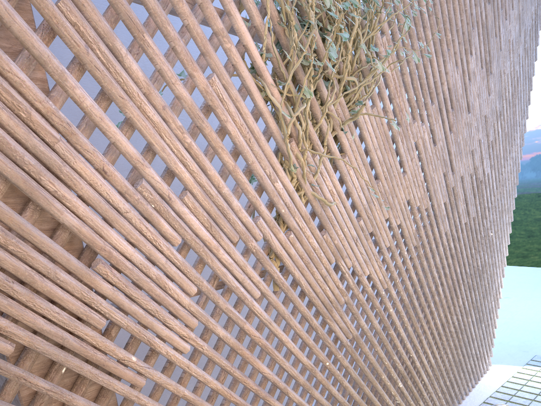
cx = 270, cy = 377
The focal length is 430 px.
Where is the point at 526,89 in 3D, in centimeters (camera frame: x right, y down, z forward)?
(224, -253, 381)

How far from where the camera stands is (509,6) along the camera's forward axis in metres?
3.00

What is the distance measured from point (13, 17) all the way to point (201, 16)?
0.58m

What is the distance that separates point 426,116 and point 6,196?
2.19 m

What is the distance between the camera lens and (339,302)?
200 cm

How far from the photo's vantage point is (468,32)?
257 centimetres

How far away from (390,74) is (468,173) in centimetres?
139

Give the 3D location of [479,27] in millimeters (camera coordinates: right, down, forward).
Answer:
(1281, -2149, 2666)

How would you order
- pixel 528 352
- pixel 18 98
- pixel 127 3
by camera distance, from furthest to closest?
pixel 528 352, pixel 127 3, pixel 18 98

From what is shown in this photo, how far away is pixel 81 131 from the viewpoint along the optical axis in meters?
1.01

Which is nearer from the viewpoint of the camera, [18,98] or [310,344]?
[18,98]

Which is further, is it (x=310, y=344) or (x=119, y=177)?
(x=310, y=344)

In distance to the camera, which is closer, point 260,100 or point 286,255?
point 260,100

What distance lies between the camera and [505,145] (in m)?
3.68

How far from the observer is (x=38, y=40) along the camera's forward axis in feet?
2.82

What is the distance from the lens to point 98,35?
95 cm

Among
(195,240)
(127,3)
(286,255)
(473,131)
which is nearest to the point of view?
(127,3)

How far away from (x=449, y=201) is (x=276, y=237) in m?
1.91

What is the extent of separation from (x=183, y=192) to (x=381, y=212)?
123cm

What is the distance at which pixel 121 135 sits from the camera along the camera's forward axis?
1.03 meters

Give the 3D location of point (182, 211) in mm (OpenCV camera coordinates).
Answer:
(-245, -462, 1210)

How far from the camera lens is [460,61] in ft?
8.28

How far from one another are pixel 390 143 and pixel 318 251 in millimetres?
767
